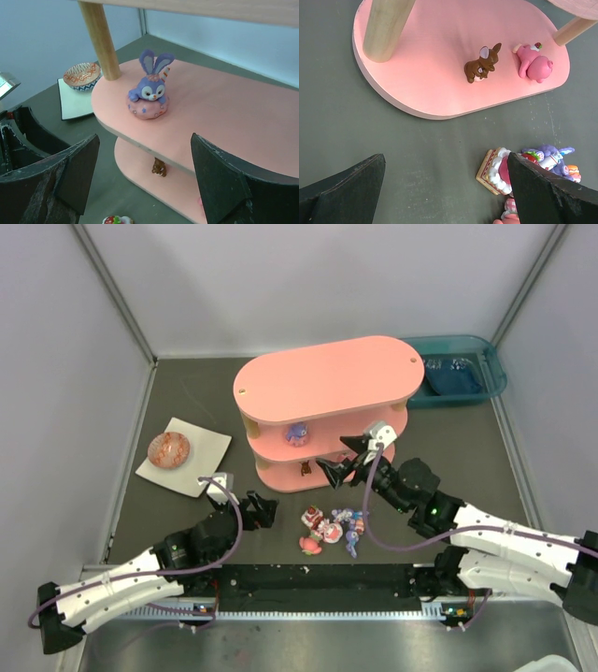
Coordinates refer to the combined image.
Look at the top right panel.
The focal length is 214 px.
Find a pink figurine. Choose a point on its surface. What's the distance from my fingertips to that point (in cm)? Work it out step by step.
Where the fingertips would meet: pixel (445, 159), depth ≈ 14.9 cm
Pink figurine: pixel (534, 61), depth ≈ 31.0 cm
Ahead = object depth - fingertip depth = 31.0 - 14.9 = 16.1 cm
Right of the fingertips ≈ 13.1 cm
Down from the fingertips ≈ -12.1 cm
Straight-line distance = √(ahead² + right² + down²) = √(16.1² + 13.1² + (-12.1)²) = 24.0 cm
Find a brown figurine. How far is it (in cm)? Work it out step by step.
Location: (482, 65)
Edges: (467, 79), (500, 47)
Apparent size = √((500 - 467)² + (79 - 47)²) = 46 px
Real size ≈ 5.2 cm
Distance = focal length · real size / apparent size = 214 · 5.2 / 46 = 24.2 cm
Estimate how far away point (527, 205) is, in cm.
11.2
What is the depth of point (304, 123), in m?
0.197
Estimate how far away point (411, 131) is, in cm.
24.6
